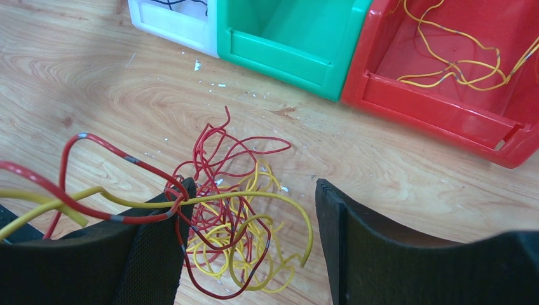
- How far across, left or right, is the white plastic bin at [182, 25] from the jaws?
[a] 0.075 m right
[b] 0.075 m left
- b
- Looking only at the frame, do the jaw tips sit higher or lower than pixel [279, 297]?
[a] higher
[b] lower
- a
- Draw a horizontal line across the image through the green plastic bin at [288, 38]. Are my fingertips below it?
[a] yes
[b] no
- a
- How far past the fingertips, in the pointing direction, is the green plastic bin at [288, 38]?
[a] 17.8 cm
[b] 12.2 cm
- a
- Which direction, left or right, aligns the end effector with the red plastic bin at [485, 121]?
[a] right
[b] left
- a
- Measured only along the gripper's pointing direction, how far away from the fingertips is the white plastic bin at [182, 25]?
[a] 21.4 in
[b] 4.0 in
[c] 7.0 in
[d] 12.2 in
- c
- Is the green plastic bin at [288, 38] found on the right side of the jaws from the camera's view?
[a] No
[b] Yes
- b
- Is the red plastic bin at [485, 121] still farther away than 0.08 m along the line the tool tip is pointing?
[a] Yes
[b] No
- b
